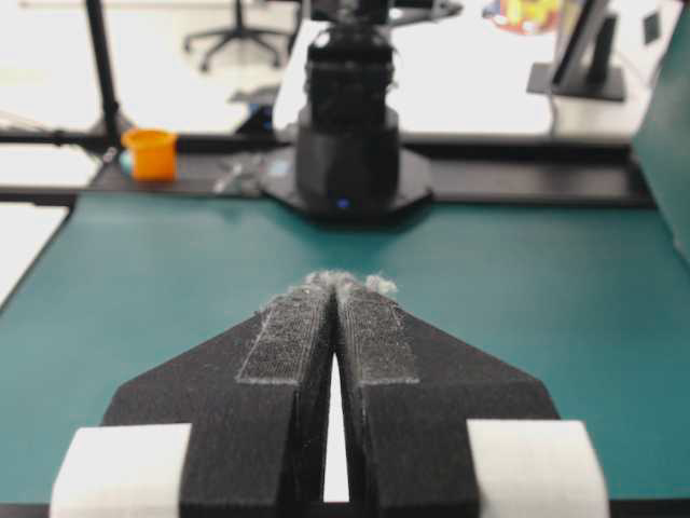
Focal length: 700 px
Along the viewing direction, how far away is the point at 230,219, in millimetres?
About 817 millimetres.
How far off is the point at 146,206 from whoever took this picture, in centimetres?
About 84.0 centimetres.
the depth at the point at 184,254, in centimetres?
About 74.5 centimetres.
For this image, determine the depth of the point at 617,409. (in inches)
About 21.6 inches.
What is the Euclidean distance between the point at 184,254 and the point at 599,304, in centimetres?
About 42.4 centimetres.
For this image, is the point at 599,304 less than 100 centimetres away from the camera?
Yes.
